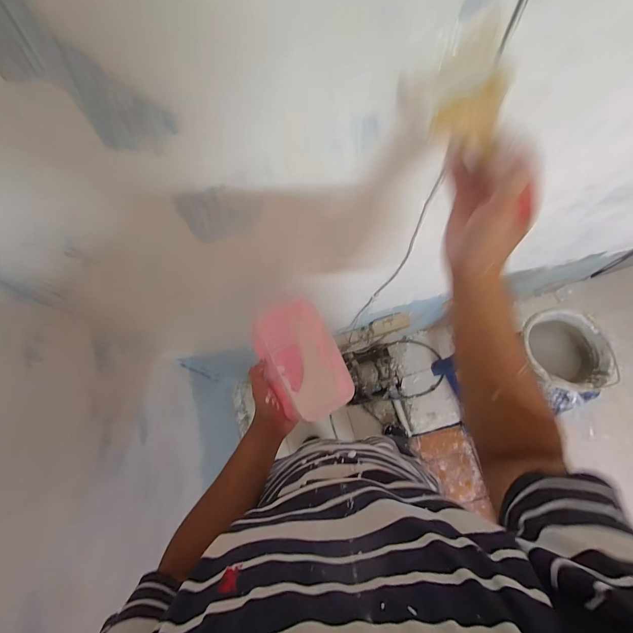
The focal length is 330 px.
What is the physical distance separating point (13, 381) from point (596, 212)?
1251 millimetres

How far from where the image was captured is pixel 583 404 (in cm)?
104.5

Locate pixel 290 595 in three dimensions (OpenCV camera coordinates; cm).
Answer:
(-1.8, 19.4, 23.0)

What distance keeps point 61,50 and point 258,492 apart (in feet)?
1.73

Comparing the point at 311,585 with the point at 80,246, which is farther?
the point at 80,246

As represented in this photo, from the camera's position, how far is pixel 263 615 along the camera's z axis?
0.22 meters

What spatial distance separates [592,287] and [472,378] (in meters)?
1.78

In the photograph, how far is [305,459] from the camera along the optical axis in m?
0.49

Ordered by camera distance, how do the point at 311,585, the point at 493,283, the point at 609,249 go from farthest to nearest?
the point at 609,249 → the point at 493,283 → the point at 311,585

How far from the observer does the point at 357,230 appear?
23.45 inches

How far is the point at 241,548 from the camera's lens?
0.29 metres

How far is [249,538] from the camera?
0.994 feet

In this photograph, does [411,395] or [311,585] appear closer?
[311,585]

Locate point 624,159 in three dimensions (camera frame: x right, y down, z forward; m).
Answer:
(0.615, -0.313, 0.658)

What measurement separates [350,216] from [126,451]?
1.933 feet

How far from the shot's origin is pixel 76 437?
0.53m

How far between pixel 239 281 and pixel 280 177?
38.2 cm

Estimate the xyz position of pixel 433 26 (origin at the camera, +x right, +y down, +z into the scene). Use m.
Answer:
(0.110, -0.273, 0.309)

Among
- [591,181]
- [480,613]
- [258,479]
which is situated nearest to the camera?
[480,613]

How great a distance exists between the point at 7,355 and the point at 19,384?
42 mm

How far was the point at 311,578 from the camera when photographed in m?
0.24

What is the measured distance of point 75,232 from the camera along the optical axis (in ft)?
1.61

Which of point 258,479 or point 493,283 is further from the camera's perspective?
point 258,479
